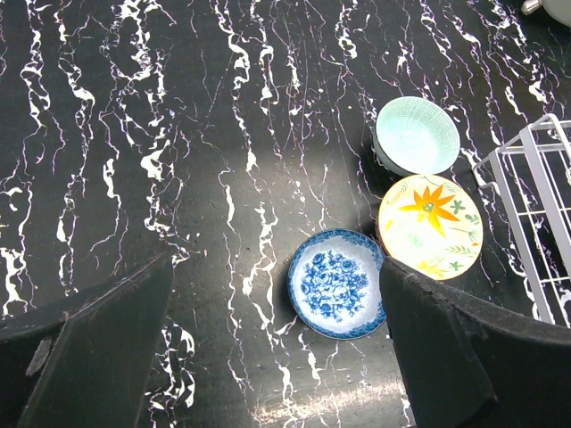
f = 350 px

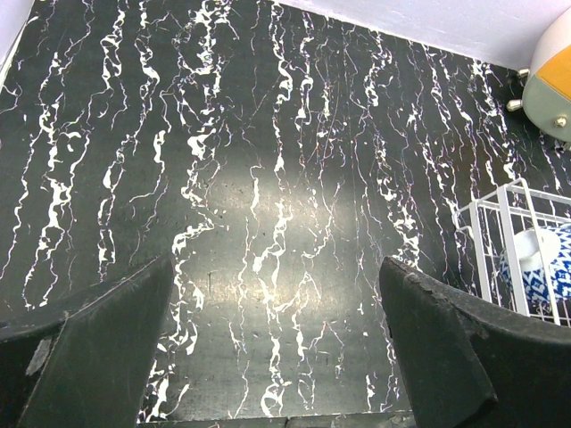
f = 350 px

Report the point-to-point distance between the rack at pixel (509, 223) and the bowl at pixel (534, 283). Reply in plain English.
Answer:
Straight-line distance, the rack at pixel (509, 223) to the bowl at pixel (534, 283): 86 millimetres.
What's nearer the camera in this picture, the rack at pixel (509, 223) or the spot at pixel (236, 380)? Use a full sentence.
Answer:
Looking at the rack at pixel (509, 223) and the spot at pixel (236, 380), the camera sits closer to the spot at pixel (236, 380).
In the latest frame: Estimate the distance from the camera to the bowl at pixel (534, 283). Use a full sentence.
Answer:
In camera coordinates, the bowl at pixel (534, 283) has a depth of 458 millimetres.
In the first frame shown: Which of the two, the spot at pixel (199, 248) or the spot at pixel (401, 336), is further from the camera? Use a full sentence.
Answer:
Of the spot at pixel (199, 248) and the spot at pixel (401, 336), the one sitting further away is the spot at pixel (199, 248).
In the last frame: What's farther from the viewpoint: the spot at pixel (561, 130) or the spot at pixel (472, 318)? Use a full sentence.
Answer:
Out of the spot at pixel (561, 130) and the spot at pixel (472, 318), the one further from the camera is the spot at pixel (561, 130).
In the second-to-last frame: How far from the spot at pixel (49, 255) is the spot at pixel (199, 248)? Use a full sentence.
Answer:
In the real scene, the spot at pixel (199, 248) and the spot at pixel (49, 255) are separated by 168 millimetres, point to point.
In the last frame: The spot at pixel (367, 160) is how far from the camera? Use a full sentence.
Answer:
The camera's distance to the spot at pixel (367, 160) comes out to 590 millimetres.
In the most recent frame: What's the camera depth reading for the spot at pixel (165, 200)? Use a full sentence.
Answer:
Measured from the camera, the spot at pixel (165, 200) is 466 millimetres away.
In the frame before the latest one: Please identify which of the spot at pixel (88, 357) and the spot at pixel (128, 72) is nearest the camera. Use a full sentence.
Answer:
Between the spot at pixel (128, 72) and the spot at pixel (88, 357), the nearer to the camera turns out to be the spot at pixel (88, 357).
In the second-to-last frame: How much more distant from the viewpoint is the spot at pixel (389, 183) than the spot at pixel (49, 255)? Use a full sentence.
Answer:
Taking the spot at pixel (49, 255) as the reference, the spot at pixel (389, 183) is farther away by 81 millimetres.
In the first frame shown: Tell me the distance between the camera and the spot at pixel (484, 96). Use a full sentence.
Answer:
By my estimate, the spot at pixel (484, 96) is 540 millimetres from the camera.
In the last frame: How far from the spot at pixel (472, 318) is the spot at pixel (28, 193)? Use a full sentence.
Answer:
The straight-line distance between the spot at pixel (28, 193) and the spot at pixel (472, 318) is 489 millimetres.
